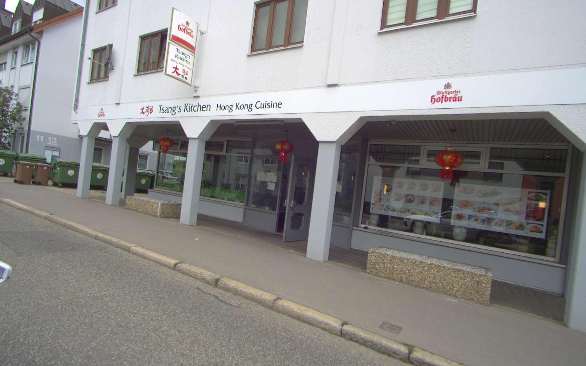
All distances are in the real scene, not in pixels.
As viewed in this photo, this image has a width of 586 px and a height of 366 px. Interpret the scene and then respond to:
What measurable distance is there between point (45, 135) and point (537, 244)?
81.0 feet

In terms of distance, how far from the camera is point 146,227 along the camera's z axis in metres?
7.56

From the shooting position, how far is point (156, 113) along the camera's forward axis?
9.60 metres

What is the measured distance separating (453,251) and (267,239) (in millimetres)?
4666

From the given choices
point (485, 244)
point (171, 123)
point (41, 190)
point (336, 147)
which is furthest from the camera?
point (41, 190)

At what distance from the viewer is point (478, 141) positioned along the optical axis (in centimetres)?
714

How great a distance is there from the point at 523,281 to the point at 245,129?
26.3ft

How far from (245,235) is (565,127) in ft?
22.7

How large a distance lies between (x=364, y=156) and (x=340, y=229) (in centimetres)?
209

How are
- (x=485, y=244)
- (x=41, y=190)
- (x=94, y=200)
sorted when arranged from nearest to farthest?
(x=485, y=244) < (x=94, y=200) < (x=41, y=190)

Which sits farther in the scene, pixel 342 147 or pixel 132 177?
pixel 132 177

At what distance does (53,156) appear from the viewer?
1926 cm

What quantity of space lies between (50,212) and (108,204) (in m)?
3.02

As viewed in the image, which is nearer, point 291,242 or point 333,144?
point 333,144

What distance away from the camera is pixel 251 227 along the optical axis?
10331 millimetres

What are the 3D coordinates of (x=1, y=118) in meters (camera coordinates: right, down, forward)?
(-17.79, -4.26, 18.29)

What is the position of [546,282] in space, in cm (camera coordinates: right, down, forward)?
(521, 183, 623)

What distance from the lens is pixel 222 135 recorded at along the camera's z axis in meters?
11.4

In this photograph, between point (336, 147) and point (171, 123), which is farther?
point (171, 123)

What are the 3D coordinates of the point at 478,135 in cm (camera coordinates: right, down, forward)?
(435, -127, 711)

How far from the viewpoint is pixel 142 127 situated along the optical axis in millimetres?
11759

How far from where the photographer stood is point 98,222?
7.48m

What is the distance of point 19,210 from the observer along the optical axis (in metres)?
8.21
